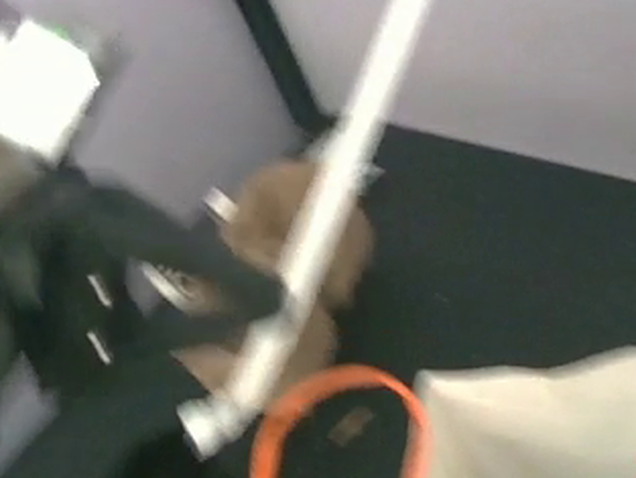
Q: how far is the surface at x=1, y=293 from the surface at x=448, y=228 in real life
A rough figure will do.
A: 58 centimeters
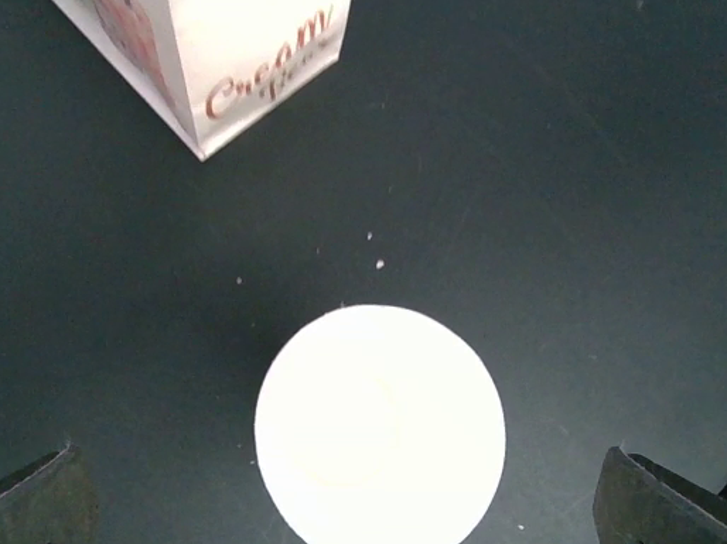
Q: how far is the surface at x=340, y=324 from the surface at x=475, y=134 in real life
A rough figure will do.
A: 20 centimeters
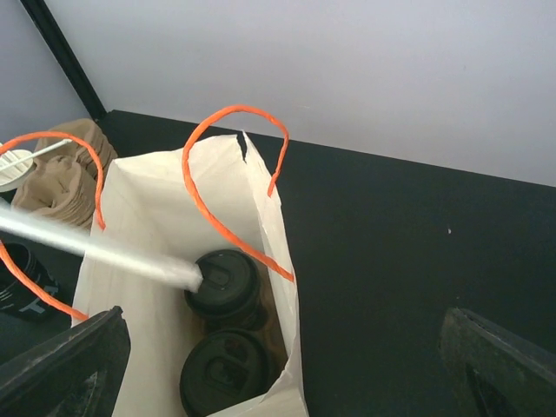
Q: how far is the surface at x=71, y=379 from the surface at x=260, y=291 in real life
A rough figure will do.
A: 32 centimeters
